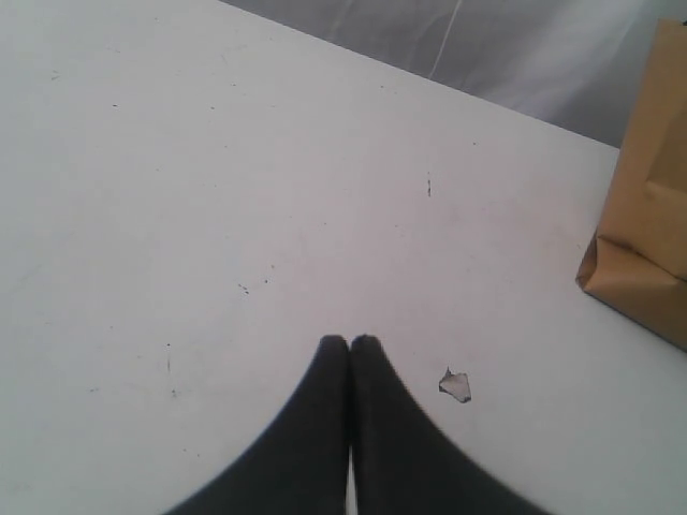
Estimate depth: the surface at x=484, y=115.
656 mm

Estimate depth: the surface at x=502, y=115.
674 mm

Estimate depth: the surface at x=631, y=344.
403 mm

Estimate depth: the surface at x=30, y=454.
221 mm

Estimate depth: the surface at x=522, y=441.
302 mm

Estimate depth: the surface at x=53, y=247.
302 mm

